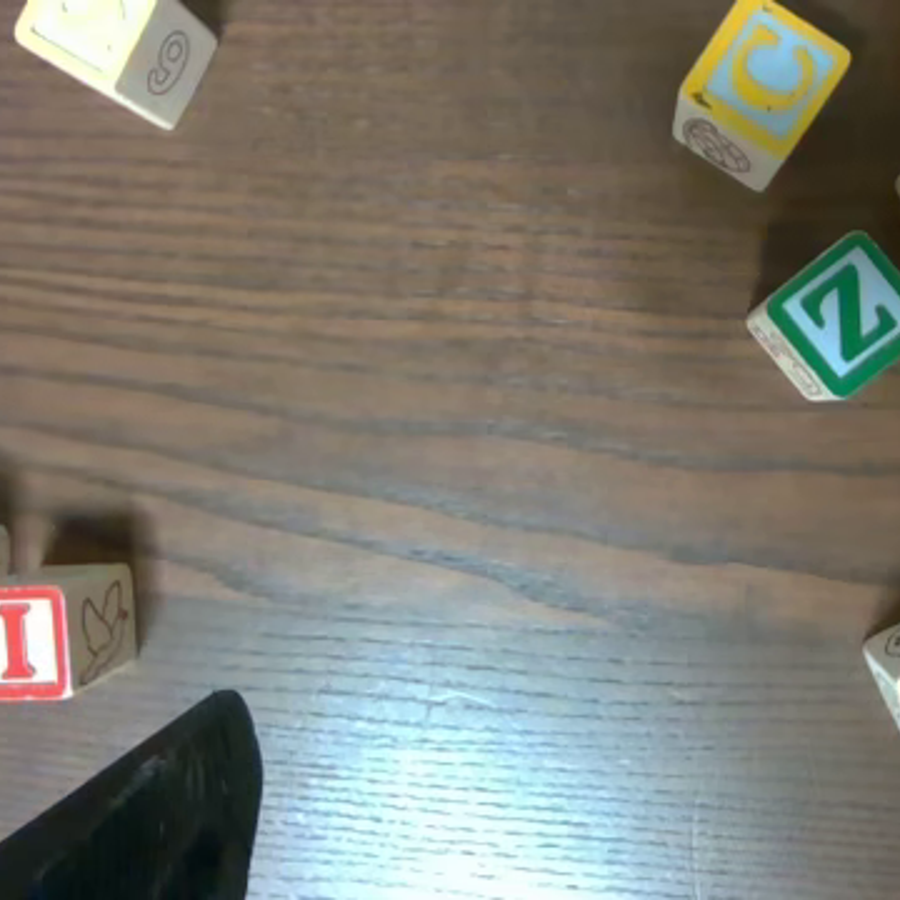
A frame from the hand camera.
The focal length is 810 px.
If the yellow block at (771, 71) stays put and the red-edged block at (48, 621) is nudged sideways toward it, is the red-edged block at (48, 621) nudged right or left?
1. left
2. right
2.
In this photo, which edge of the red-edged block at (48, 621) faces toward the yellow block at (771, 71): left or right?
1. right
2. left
1.
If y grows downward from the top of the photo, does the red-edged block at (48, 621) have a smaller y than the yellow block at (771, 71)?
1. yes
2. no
2.
